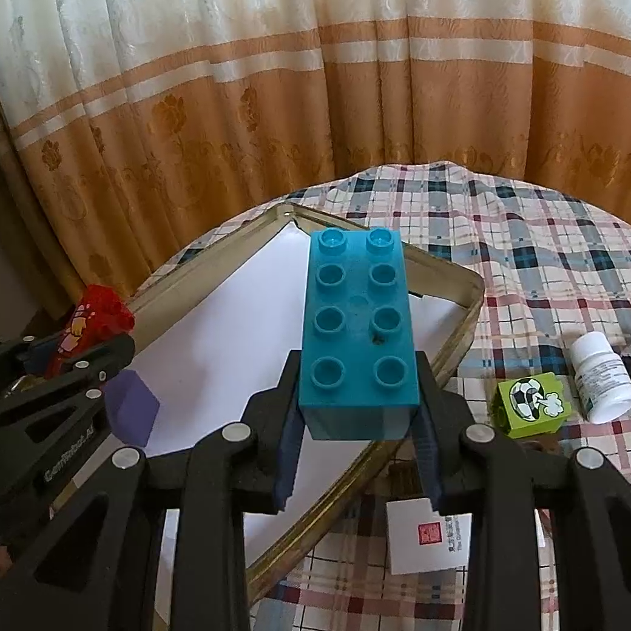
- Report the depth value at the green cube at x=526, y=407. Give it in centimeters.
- Looks like 18.1 cm.
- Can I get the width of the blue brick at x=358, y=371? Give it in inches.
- The blue brick at x=358, y=371: about 1.2 in.
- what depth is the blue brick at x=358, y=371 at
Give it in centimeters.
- The depth is 9.6 cm.
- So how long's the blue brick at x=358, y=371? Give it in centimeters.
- Somewhere around 6.7 cm.
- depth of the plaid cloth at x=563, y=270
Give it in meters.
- It's roughly 0.292 m from the lens.
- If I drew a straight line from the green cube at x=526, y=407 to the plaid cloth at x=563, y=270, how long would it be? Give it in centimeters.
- Looks like 16.1 cm.
